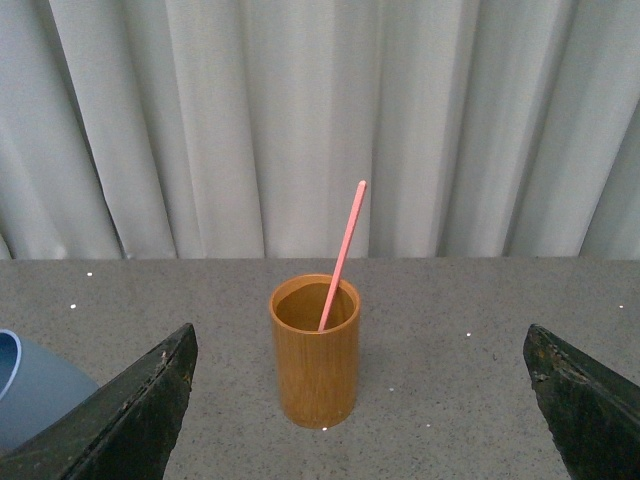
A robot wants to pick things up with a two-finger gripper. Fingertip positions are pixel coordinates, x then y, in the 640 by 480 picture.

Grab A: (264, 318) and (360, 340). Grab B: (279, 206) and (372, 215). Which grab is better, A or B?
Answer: A

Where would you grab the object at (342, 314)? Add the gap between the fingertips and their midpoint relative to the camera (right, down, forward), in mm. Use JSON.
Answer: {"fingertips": [[266, 304], [364, 305]], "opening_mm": 90, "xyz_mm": [-5, 55, 368]}

